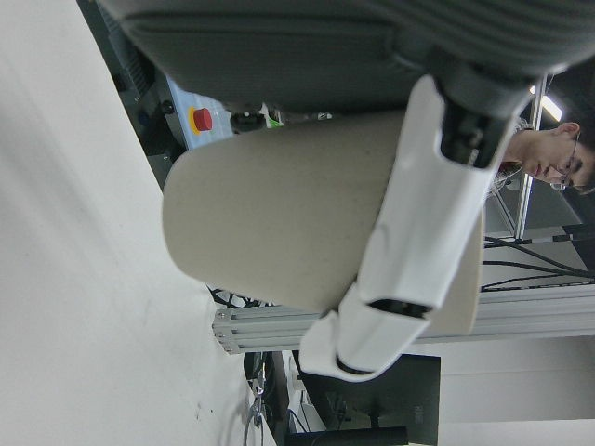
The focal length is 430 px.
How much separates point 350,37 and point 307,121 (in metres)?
0.054

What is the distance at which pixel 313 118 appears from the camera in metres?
0.141

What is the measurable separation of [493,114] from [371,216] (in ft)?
0.140

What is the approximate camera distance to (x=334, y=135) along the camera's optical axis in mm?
118

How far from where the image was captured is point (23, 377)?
28.2cm

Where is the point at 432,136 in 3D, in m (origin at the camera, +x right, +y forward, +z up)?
(0.024, 0.076, 0.015)

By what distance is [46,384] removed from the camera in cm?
29.9

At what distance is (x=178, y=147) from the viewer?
577mm

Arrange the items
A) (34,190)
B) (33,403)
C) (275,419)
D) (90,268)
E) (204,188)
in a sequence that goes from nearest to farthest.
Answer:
(204,188) < (33,403) < (34,190) < (90,268) < (275,419)

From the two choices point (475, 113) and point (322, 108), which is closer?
point (475, 113)

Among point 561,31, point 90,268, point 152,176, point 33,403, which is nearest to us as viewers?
point 561,31

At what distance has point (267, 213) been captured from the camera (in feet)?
0.398

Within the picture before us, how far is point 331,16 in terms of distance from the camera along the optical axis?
7.4 cm

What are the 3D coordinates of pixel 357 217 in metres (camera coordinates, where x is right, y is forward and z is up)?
(0.015, 0.110, 0.001)

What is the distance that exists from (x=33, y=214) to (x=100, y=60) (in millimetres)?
173

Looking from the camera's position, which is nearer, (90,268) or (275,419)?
(90,268)

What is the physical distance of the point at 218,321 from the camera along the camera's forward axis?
1.927 feet

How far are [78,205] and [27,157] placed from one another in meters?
0.059

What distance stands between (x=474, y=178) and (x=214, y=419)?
1.889 feet

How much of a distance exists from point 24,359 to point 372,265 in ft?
0.944

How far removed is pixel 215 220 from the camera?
13.0 centimetres

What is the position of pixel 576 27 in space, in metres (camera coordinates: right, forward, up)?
(0.039, 0.061, 0.028)
